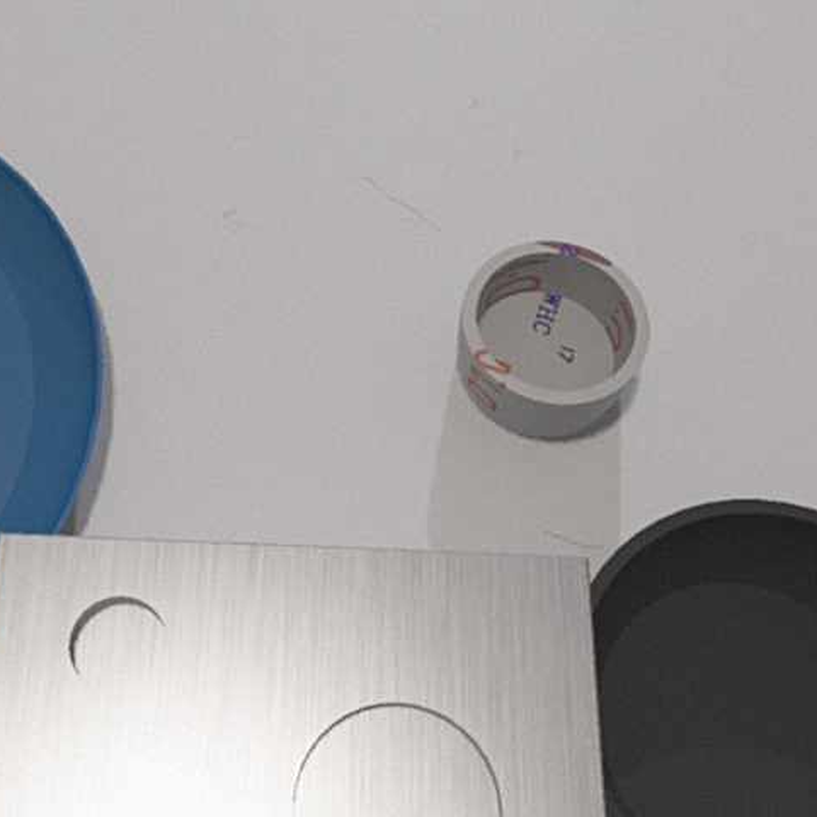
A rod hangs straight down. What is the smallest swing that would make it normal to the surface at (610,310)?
85 degrees.
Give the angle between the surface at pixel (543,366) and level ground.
0 degrees.
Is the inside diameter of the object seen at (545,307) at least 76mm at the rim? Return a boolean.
False
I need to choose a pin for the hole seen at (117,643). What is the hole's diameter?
16mm.
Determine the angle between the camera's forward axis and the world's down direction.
27 degrees.
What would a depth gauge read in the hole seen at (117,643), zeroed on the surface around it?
5mm.
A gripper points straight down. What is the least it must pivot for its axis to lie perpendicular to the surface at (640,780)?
0 degrees.
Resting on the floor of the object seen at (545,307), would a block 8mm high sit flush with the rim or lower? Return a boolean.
True
